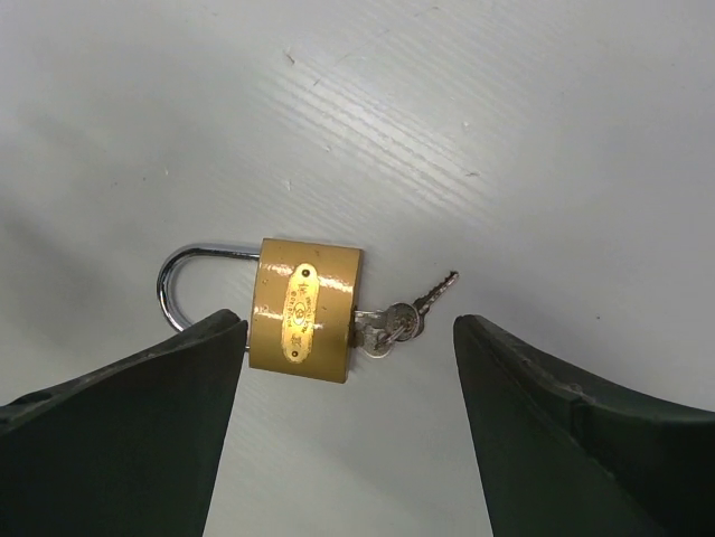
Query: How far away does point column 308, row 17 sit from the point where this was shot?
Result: Around 21.7 centimetres.
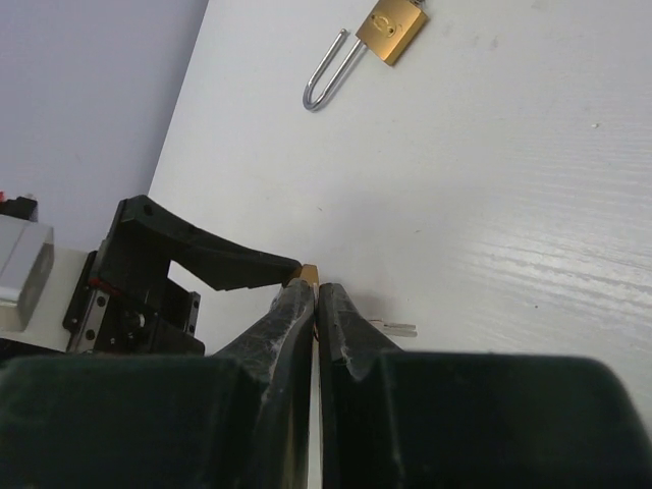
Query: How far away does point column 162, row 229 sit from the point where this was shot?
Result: Around 25.2 centimetres.
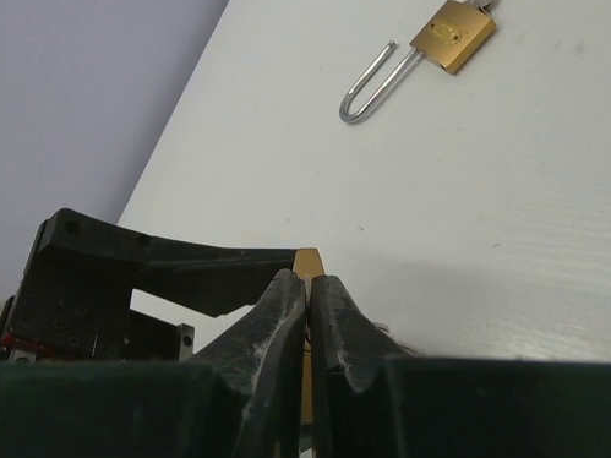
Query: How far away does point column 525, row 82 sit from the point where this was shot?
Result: Around 30.4 centimetres.
